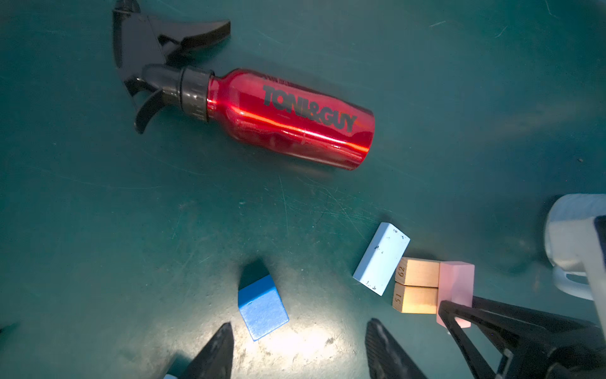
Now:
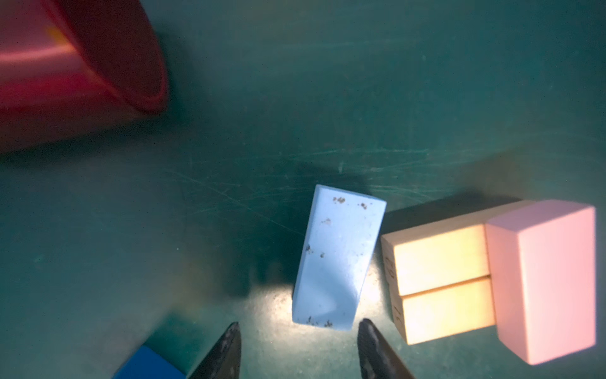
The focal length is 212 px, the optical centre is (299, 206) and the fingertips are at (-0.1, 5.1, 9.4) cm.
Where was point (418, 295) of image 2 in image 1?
[411, 287]
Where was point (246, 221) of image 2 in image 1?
[347, 226]
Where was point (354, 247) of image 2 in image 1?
[395, 253]
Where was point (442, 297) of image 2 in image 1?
[419, 291]
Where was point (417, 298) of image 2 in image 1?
[410, 288]
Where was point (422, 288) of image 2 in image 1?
[413, 284]
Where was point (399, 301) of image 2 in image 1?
[402, 288]
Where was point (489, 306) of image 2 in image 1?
[435, 302]
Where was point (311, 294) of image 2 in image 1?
[372, 268]
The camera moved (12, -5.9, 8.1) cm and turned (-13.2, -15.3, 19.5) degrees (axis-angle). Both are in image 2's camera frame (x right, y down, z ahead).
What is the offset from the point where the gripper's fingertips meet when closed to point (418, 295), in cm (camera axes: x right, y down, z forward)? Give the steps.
Same point in image 1: (411, 287)
Lens distortion: small
With the camera's turn undone = (411, 287) rotated by (13.2, 15.3, -19.5) degrees = (507, 188)
Parallax in y = 188 - 295 = -107 px
Pixels from centre = 188 - 206 = -18 px
Depth = (focal length × move down - pixels from centre × move ahead) / parallax = (212 × (-5.9) - (-18) × 8.1) / (-107) = (-1250.8 - (-145.8)) / (-107) = -1105 / (-107) = 10.3 cm
Right of the camera ≈ 5.8 cm
Down from the camera ≈ 4.0 cm
Offset = (right, down, depth) - fingertips = (5.8, 4.0, 10.3) - (-0.1, 5.1, 9.4) = (5.9, -1.1, 0.9) cm
Would the fingertips close on that exact spot? no
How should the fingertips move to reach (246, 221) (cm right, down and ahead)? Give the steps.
Same point in image 1: (347, 226)
Lens distortion: small
With the camera's turn undone = (347, 226) rotated by (13.2, 15.3, -19.5) degrees = (408, 147)
Parallax in x = 408 - 246 = 162 px
Pixels from centre = 408 - 299 = 109 px
Depth = (focal length × move right - pixels from centre × move ahead) / parallax = (212 × 12 - 109 × 8.1) / 162 = (2544 - 882.9) / 162 = 1661.1 / 162 = 10.3 cm
Right of the camera = (x - centre x) × depth / focal length = (246 - 299) × 10.3 / 212 = -2.6 cm
Down from the camera = (y - centre y) × depth / focal length = (221 - 206) × 10.3 / 212 = 0.7 cm
Offset = (right, down, depth) - fingertips = (-2.6, 0.7, 10.3) - (-0.1, 5.1, 9.4) = (-2.5, -4.4, 0.9) cm
Would the fingertips close on that exact spot? no
